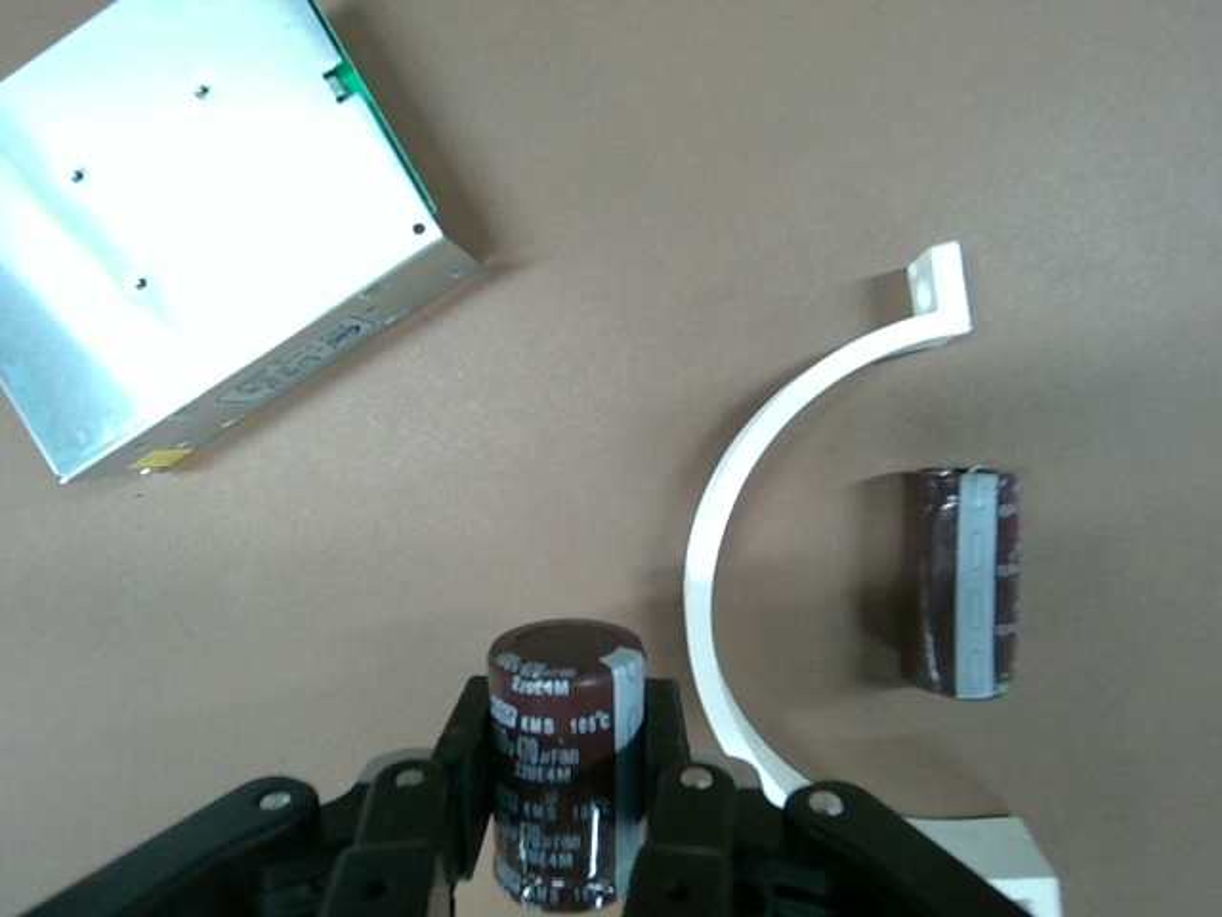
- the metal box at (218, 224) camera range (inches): 8
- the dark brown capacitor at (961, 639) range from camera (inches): 8
